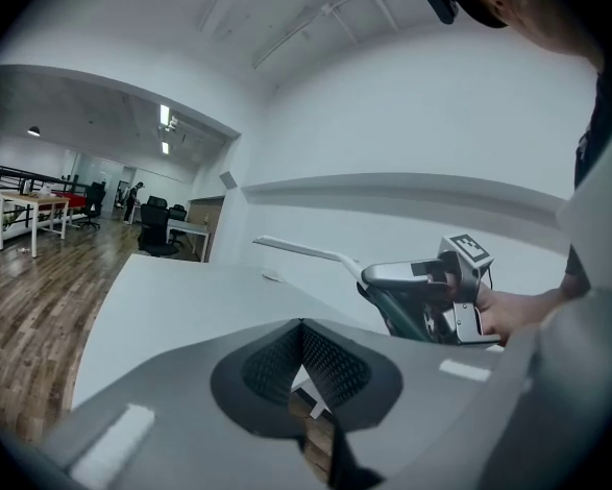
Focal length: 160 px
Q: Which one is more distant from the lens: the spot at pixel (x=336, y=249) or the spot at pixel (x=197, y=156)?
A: spot at pixel (x=197, y=156)
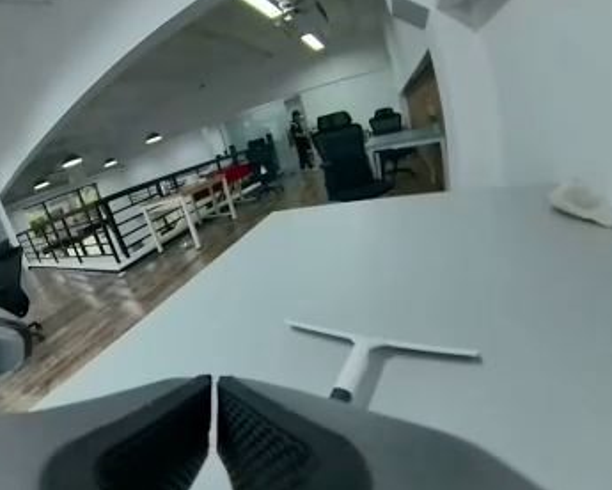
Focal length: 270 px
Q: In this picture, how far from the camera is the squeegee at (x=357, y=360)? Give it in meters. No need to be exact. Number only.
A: 0.28
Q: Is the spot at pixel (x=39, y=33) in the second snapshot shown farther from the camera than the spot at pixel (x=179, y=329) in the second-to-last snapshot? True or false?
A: true
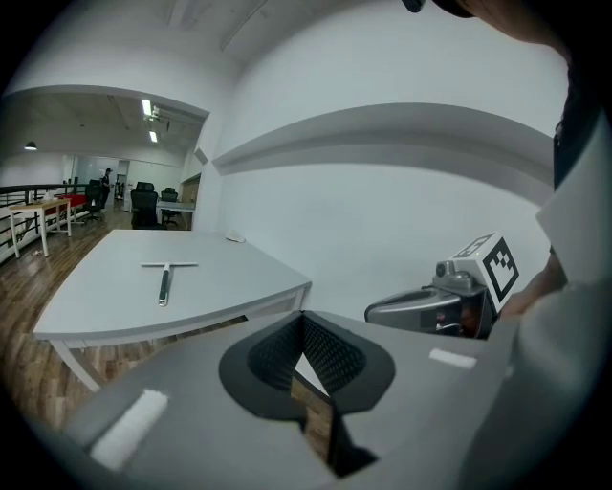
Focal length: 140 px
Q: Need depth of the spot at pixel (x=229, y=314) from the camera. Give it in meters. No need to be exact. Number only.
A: 0.40
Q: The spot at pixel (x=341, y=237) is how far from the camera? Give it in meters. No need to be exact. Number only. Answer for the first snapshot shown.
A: 0.93
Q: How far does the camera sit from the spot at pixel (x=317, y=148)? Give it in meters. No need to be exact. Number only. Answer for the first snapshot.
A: 0.96
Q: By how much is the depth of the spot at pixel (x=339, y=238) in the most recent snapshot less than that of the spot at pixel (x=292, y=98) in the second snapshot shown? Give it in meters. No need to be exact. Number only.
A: 4.40
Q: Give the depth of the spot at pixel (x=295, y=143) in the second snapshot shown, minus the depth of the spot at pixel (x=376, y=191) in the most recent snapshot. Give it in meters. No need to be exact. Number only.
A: 4.62
